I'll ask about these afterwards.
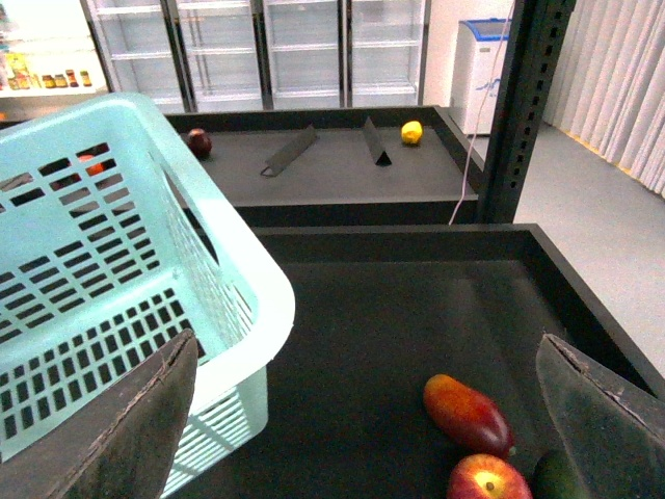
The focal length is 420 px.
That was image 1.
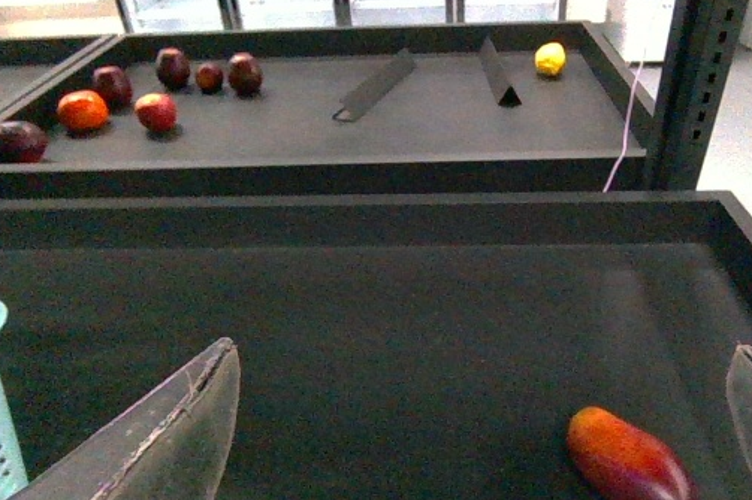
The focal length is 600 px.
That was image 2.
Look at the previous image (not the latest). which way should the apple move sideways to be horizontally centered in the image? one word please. Left.
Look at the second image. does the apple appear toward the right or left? Left.
